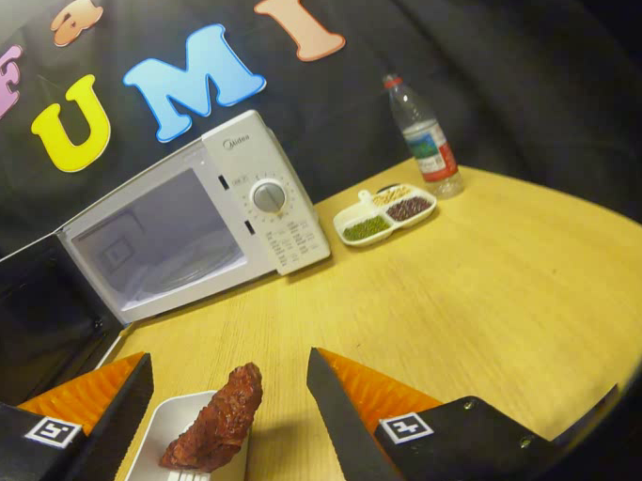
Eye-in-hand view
### Give the depth of the surface at (323,443) relative to the camera. Give it in cm.
around 15.7 cm

### Give the depth of the microwave at (195,218) relative to the camera. Give it in cm.
around 38.6 cm

### Give the depth of the surface at (235,93) relative to the camera. Give it in cm.
around 69.7 cm

### Give the depth of the surface at (416,240) relative to the camera. Give it in cm.
around 35.7 cm

### Give the depth of the surface at (333,292) relative to the camera. Give it in cm.
around 33.0 cm

